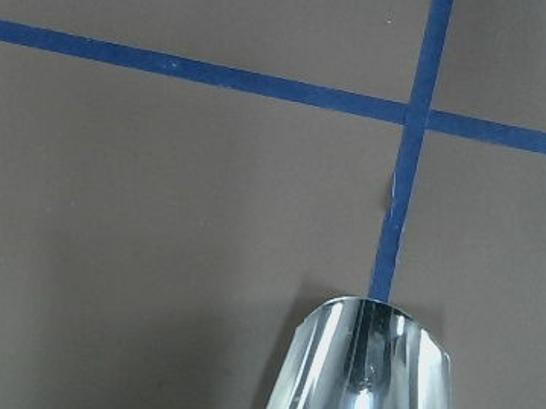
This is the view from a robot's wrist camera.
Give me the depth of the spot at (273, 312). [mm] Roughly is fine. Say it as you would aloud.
Three hundred forty-one millimetres
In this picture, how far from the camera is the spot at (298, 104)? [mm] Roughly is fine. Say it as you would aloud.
Three hundred thirty-two millimetres
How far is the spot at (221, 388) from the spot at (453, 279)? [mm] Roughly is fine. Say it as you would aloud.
One hundred twenty-two millimetres
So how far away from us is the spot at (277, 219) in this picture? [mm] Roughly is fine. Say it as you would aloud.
Three hundred thirty-seven millimetres
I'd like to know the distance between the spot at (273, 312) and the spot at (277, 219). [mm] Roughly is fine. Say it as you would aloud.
Forty-four millimetres
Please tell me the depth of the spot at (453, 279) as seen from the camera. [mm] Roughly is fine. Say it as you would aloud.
Three hundred thirty-six millimetres
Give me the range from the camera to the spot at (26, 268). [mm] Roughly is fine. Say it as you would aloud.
Three hundred forty-three millimetres
